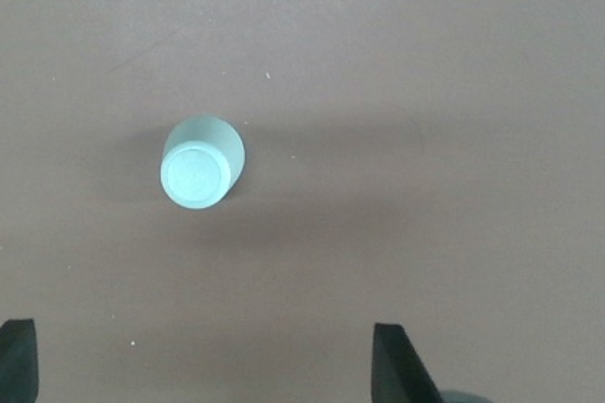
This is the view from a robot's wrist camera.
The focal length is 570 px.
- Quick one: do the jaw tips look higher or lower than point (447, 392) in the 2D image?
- Higher.
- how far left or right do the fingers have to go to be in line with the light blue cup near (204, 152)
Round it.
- 2 centimetres to the left.
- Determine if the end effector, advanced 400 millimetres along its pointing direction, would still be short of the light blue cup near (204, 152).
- No.
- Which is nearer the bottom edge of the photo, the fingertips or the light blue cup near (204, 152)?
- The fingertips.
